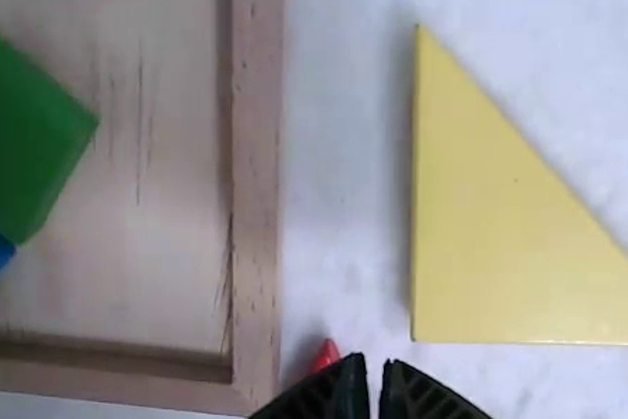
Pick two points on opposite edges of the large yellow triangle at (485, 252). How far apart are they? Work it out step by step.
Real size: about 4.5 cm
Opposite edges: (412, 318), (563, 183)
Size in the image = sqrt((563 - 412)^2 + (318 - 183)^2) = 203 px
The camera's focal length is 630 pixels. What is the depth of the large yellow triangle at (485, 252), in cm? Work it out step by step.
Distance = focal length * real size / size in the image = 630 * 4.5 / 203 = 14.0 cm
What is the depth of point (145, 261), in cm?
15.0
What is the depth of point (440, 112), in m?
0.129
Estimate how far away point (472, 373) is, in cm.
16.3
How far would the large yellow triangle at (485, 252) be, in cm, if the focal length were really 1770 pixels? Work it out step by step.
Distance = focal length * real size / size in the image = 1770 * 4.5 / 203 = 39.2 cm
